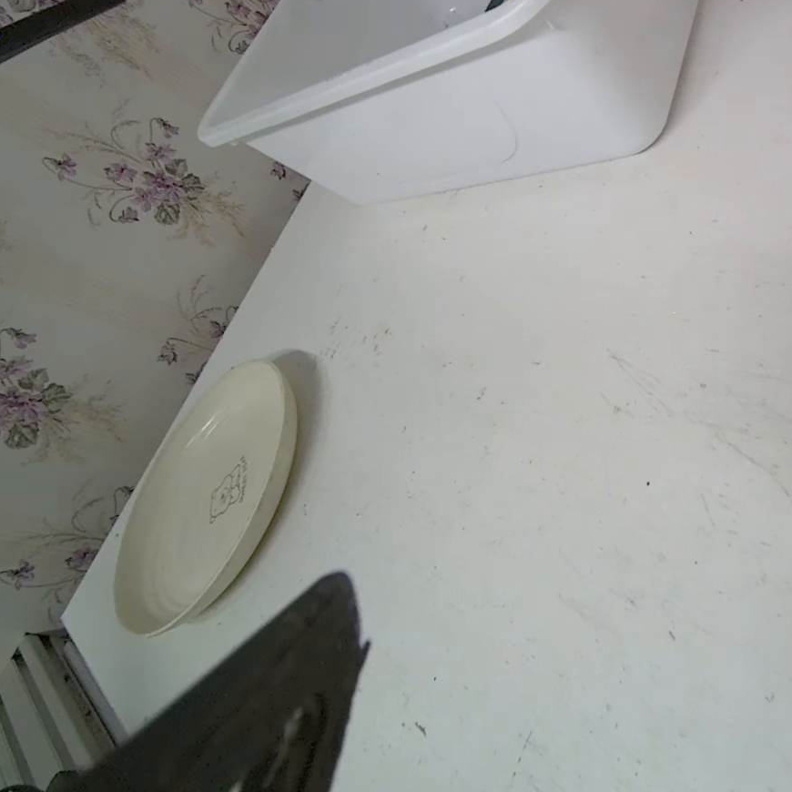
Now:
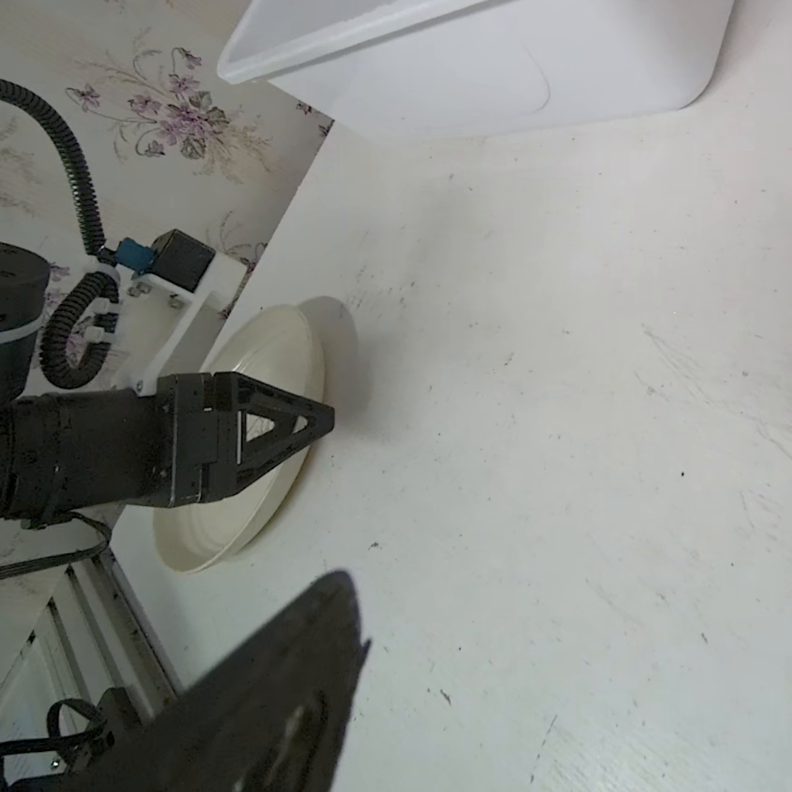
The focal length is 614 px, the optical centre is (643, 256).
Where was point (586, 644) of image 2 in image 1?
[560, 657]
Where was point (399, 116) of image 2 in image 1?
[374, 171]
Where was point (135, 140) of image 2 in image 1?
[109, 207]
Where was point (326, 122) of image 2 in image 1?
[300, 184]
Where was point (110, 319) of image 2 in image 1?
moved
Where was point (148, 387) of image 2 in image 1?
moved
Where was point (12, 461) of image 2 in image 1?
moved
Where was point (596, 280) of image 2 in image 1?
[564, 313]
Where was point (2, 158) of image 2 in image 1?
out of view
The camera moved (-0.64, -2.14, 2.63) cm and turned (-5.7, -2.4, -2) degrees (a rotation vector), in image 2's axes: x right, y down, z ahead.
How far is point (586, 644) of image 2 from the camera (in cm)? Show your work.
In image 1: (560, 657)
Lens distortion: small, but non-square pixels can throw off triangulation
Estimated depth: about 28.6 cm
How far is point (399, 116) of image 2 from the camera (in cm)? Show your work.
In image 1: (374, 171)
Lens distortion: small, but non-square pixels can throw off triangulation
Estimated depth: about 49.2 cm
